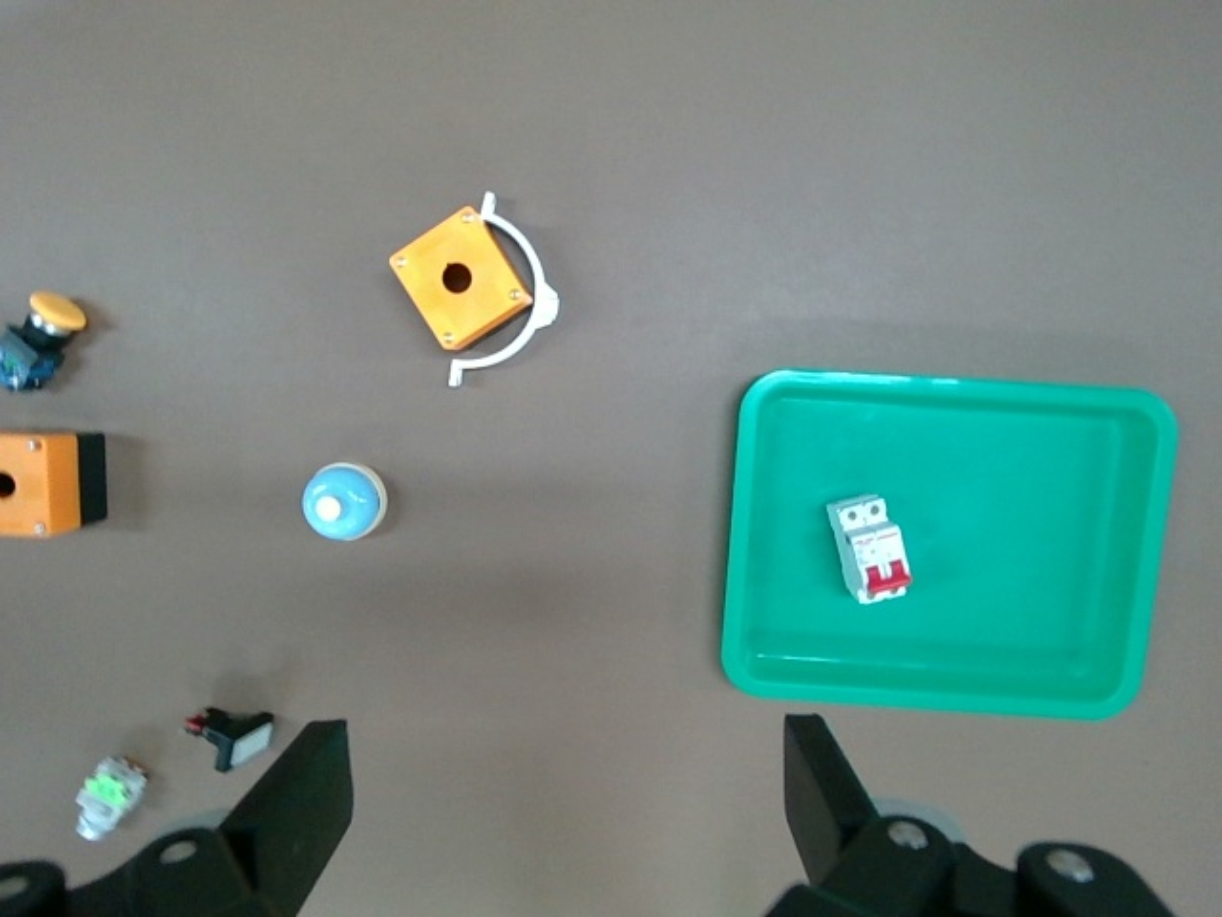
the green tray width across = 32.7 cm
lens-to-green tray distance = 59.2 cm
